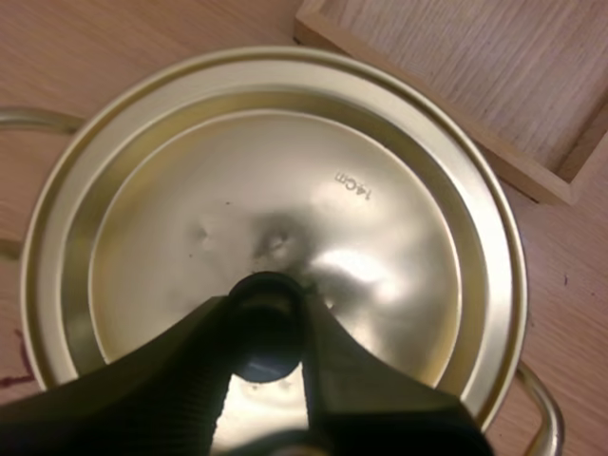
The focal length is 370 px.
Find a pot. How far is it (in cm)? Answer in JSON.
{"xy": [296, 161], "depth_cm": 13.2}
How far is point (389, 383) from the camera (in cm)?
6.3
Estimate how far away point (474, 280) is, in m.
0.133
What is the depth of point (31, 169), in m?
0.189
